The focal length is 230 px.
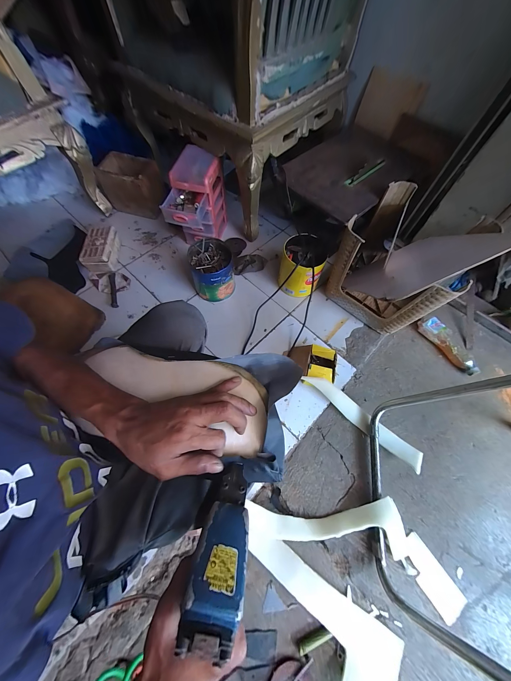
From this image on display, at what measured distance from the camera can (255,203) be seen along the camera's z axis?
0.815m

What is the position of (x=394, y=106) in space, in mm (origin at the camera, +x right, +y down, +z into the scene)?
(514, -866, 860)

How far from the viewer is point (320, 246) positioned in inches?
29.76

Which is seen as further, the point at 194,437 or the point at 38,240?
the point at 38,240

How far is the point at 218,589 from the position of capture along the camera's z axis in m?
0.181

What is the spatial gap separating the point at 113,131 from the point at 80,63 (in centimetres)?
20.1

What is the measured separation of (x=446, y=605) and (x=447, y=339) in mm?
676

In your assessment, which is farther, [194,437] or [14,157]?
[14,157]

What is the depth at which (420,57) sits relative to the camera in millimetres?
761

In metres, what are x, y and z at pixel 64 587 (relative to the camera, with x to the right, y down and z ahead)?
(-0.183, 0.237, 0.222)

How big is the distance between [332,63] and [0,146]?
1058 mm

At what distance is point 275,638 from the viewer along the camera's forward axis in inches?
19.42

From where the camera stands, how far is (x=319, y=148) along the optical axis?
842mm

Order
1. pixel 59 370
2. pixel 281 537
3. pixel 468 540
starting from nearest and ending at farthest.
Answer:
pixel 59 370
pixel 281 537
pixel 468 540

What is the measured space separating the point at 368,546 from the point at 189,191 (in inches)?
43.54

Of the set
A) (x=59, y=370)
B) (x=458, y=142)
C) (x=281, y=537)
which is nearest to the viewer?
(x=59, y=370)

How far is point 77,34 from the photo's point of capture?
74.3 centimetres

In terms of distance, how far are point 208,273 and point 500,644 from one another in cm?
110.0

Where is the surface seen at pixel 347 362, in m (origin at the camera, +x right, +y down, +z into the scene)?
(0.300, 0.072, 0.756)

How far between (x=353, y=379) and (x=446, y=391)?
27.0 centimetres

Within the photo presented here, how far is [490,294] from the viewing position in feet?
2.707

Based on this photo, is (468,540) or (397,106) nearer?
(468,540)

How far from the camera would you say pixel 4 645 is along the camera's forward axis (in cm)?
16.0
